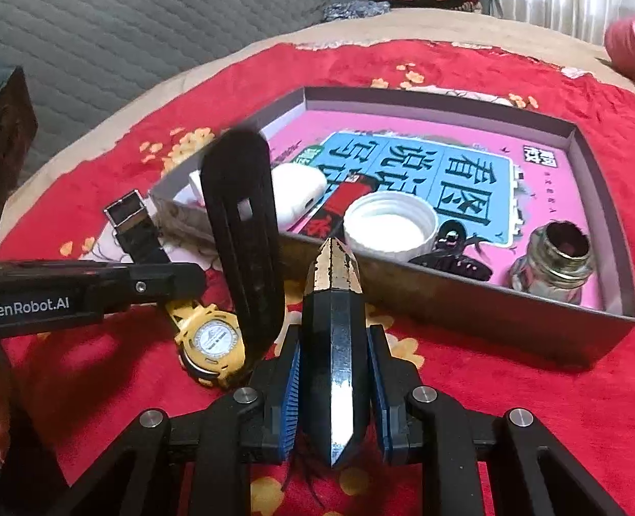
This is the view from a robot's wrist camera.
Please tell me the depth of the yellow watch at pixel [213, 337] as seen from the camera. About 153 millimetres.
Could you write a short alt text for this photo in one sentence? A black robotic gripper holds a dark faceted object in front of a box lid of small items on a red floral cloth.
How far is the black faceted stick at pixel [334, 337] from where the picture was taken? About 102 millimetres.
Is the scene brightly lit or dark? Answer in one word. Bright
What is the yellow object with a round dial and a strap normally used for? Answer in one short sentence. It is a watch, normally worn on the wrist to tell the time.
